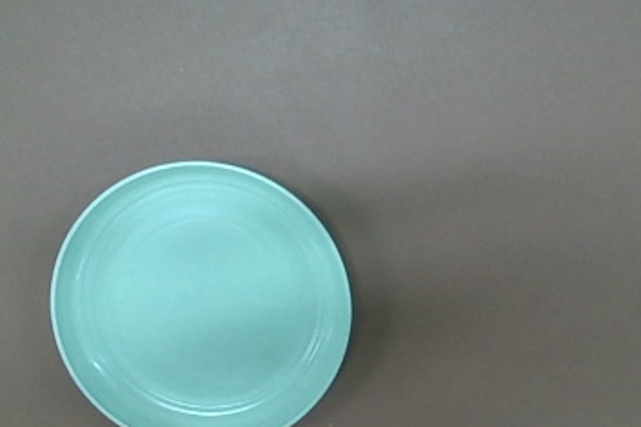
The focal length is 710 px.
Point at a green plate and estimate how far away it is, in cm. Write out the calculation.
Location: (204, 291)
Opposite edges: (59, 259), (343, 354)
Span in pixels = √((343 − 59)² + (354 − 259)²) = 299 px
True span ≈ 19.8 cm
Distance from the camera = focal length × true span ÷ span in pixels = 710 × 19.8 ÷ 299 = 47.0 cm
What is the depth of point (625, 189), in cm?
46.7
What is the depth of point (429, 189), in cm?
47.0
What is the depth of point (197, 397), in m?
0.495
